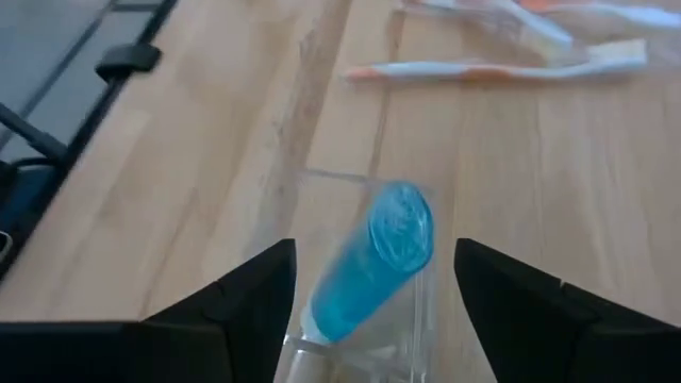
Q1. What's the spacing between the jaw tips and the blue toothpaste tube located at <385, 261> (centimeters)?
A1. 0.5

